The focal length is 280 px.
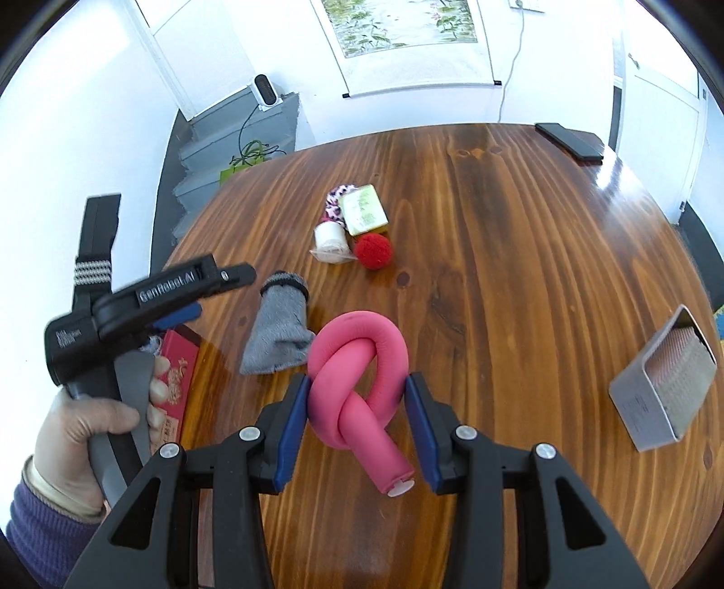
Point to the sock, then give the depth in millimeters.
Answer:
(278,333), 258 millimeters

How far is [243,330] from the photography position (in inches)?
13.00

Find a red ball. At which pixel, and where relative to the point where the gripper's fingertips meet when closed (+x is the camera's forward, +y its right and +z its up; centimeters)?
(373, 252), offset (16.7, 1.8, 9.8)

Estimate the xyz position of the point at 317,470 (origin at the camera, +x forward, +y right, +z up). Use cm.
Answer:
(21.4, -3.4, -14.3)

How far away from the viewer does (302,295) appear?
0.29m

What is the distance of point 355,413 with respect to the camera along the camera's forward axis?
0.11 m

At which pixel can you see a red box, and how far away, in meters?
(179,381), 0.291 meters

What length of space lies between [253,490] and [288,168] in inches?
25.11

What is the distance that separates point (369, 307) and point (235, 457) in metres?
0.23

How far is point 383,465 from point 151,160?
2.07m

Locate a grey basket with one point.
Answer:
(652, 399)

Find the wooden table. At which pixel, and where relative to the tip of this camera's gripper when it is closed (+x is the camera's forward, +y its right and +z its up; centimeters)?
(521, 236), offset (15.2, 19.6, 12.3)

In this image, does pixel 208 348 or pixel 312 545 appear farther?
pixel 208 348

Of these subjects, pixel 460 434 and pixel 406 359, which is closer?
pixel 460 434

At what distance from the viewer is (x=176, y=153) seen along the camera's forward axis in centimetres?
143.1

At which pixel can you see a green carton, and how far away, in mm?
(364, 211), 306 mm

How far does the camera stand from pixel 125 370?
0.425 feet

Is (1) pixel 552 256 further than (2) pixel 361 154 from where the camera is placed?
No

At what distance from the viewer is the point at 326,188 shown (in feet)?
1.50

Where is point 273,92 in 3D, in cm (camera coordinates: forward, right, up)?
(105.6, -42.1, 110.7)

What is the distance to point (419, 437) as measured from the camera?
87mm

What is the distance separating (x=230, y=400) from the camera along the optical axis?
279mm

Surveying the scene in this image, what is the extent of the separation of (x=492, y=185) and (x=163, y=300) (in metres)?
0.41
